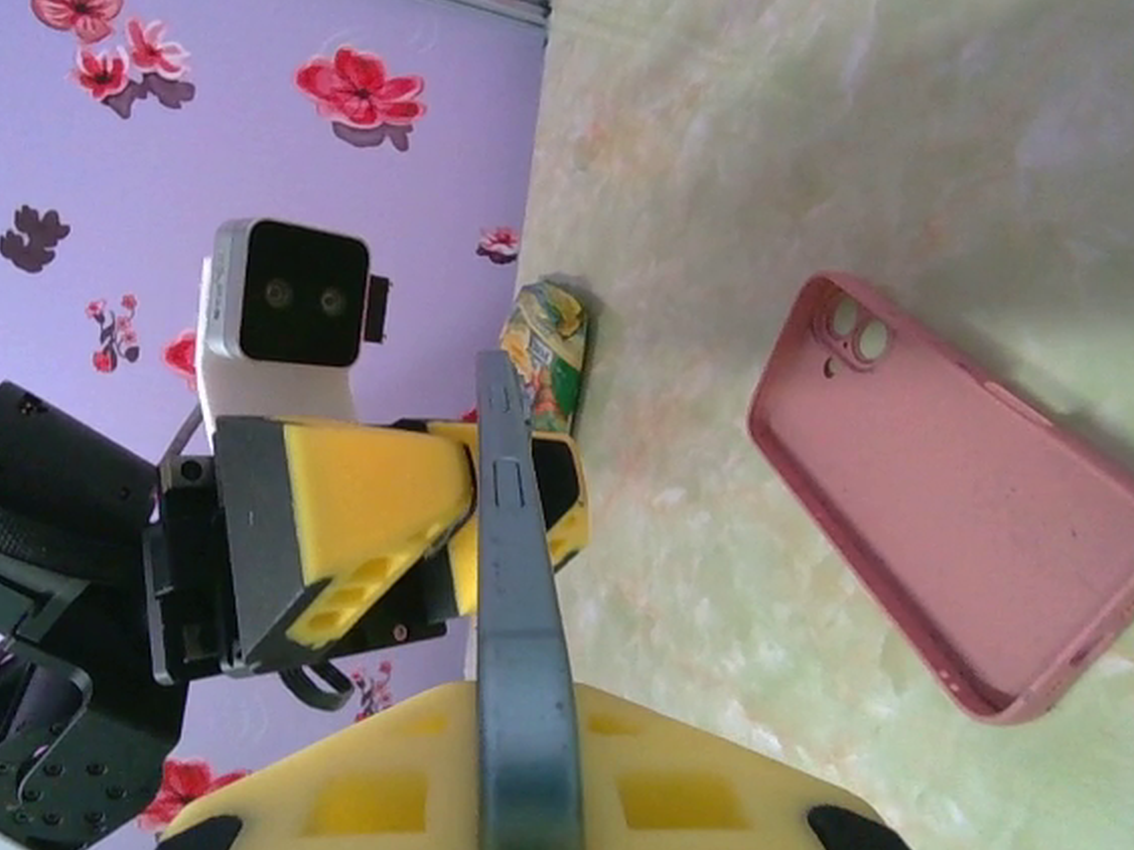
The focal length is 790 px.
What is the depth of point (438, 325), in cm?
75.6
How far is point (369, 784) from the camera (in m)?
0.07
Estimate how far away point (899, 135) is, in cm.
26.9
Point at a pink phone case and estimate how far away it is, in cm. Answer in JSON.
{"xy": [998, 536], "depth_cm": 21.4}
